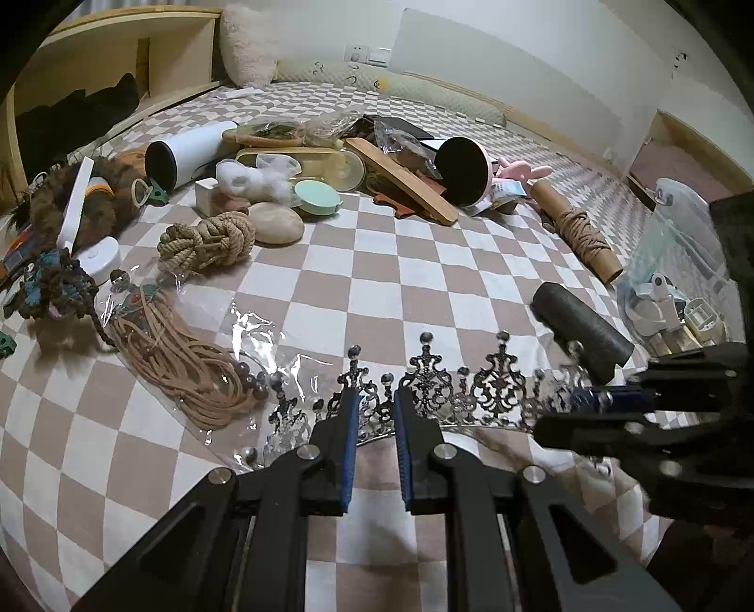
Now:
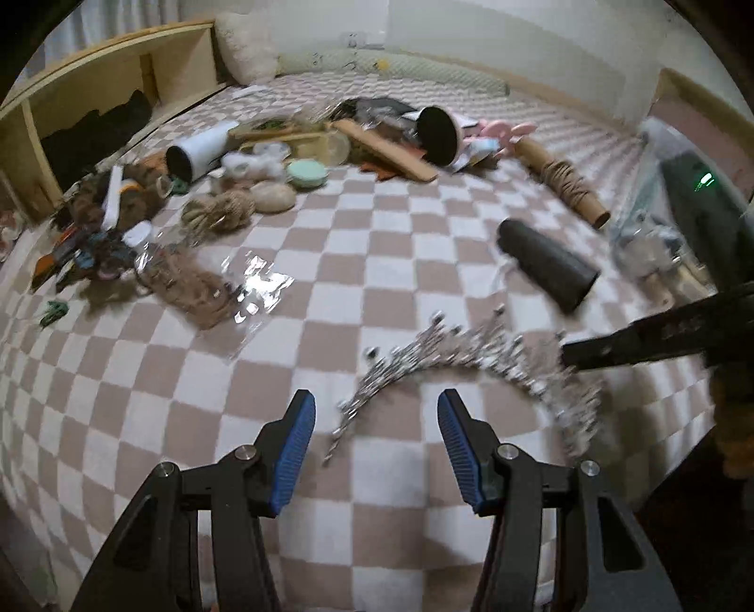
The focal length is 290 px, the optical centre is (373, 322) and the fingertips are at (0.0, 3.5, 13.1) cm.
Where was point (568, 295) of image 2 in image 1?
[604, 370]
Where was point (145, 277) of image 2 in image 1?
[111, 334]
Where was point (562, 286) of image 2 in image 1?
[600, 361]
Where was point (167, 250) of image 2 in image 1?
[142, 293]
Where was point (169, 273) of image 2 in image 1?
[147, 333]
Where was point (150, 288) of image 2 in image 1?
[117, 347]
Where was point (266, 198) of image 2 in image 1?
[271, 226]
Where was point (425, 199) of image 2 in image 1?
[452, 247]
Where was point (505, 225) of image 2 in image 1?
[546, 290]
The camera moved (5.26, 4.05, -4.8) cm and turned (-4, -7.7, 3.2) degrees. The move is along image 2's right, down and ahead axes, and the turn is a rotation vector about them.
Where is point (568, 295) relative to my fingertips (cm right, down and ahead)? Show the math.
Same point in image 1: (604, 370)
Lens distortion: too large to triangulate
Depth ≈ 20.6 cm
Right of the camera ≈ 16.5 cm
Down from the camera ≈ -2.3 cm
From the fingertips = (right, down, depth) - fingertips = (16.5, -2.3, 20.6) - (0.0, 3.5, 13.1) = (16.5, -5.8, 7.5) cm
Between the fingers? no
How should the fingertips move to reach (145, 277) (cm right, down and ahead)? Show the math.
Same point in image 1: (111, 334)
Lens distortion: too large to triangulate
Depth ≈ 19.1 cm
Right of the camera ≈ -19.8 cm
Down from the camera ≈ -3.9 cm
From the fingertips = (right, down, depth) - fingertips = (-19.8, -3.9, 19.1) - (0.0, 3.5, 13.1) = (-19.8, -7.4, 6.0) cm
Between the fingers? no
